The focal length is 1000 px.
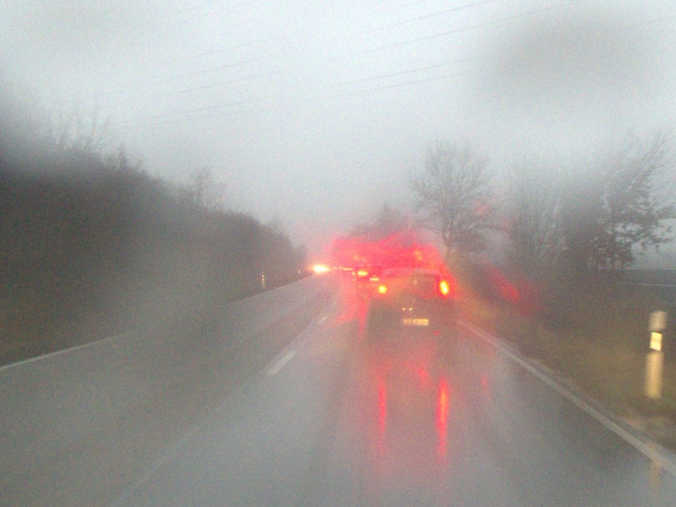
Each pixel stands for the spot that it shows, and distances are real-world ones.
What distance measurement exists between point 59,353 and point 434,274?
21.5 feet

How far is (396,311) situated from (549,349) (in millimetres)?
2796

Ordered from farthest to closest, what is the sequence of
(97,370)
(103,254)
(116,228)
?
(116,228), (103,254), (97,370)

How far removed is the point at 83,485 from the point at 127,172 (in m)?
40.0

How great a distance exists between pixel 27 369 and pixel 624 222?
22798 mm

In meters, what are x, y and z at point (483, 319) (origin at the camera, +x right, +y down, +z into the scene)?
(2.57, 1.11, 17.50)

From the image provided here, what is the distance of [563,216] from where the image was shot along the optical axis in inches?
1486

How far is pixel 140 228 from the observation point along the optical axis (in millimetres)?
46567

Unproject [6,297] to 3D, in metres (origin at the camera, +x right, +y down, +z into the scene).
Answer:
(-8.58, 1.09, 26.65)

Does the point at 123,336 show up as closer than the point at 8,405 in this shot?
No

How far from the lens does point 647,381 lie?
1124 cm

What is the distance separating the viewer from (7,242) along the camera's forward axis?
2788 cm

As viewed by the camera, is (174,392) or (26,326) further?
(26,326)

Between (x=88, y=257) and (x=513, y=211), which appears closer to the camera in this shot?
(x=88, y=257)

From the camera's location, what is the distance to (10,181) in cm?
2867

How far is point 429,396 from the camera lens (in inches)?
693

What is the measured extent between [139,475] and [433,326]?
10649 mm

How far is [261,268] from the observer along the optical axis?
202 ft

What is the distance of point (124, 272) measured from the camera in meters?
40.3

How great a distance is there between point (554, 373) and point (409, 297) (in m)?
4.01

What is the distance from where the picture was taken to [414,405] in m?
17.6

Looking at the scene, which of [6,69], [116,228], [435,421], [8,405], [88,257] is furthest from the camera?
[116,228]

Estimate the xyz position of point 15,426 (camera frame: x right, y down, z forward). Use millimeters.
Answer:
(-3066, 1571, 9762)
